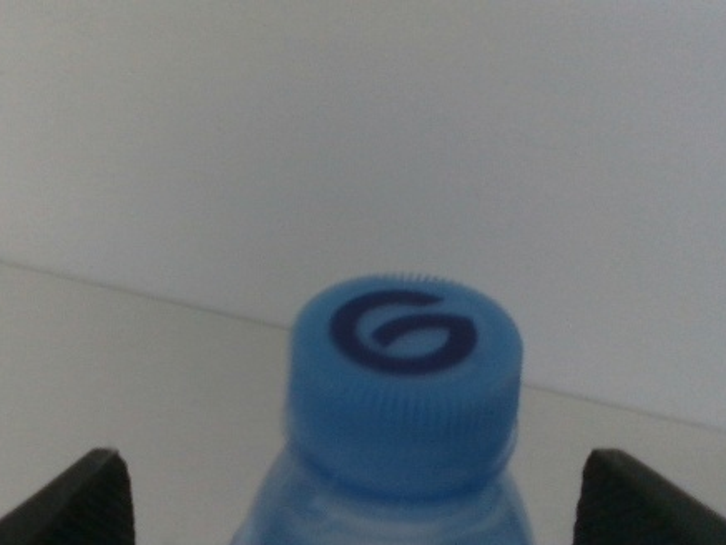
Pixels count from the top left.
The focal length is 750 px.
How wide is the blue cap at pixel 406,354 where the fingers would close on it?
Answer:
9.9 centimetres
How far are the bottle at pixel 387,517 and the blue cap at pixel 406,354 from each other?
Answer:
8.5 centimetres
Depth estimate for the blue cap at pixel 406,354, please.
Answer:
33.8 centimetres
